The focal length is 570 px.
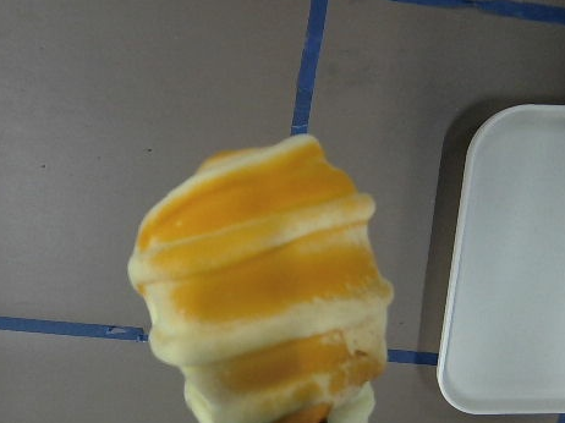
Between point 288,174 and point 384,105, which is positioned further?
point 384,105

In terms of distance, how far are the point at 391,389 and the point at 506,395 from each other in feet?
0.278

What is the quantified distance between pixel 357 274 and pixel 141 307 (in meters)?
0.259

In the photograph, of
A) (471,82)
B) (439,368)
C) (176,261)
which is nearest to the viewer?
(176,261)

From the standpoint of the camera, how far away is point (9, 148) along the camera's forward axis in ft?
1.114

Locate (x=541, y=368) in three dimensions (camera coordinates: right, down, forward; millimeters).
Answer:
(187, 114, 418)

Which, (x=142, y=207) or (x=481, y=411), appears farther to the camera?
(x=481, y=411)

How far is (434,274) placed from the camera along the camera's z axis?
393 mm

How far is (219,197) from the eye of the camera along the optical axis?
0.150 metres

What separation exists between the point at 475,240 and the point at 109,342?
25.6cm

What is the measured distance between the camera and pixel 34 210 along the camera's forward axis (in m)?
0.350

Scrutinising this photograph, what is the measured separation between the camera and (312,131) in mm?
360

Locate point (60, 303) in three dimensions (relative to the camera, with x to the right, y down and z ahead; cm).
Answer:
(-14.8, 6.1, 36.7)

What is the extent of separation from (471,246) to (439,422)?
14.0 centimetres

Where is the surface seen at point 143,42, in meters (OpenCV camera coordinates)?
(-0.082, -0.099, 0.335)

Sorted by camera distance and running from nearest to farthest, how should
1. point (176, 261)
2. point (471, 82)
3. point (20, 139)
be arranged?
point (176, 261) < point (20, 139) < point (471, 82)

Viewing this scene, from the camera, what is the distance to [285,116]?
1.165 feet

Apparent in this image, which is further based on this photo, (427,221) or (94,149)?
(427,221)

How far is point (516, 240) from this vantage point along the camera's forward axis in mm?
390

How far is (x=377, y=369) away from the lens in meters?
0.150

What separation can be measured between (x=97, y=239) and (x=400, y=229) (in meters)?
0.199

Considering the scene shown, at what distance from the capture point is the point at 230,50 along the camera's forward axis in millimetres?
342

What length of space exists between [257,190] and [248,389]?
0.169 ft
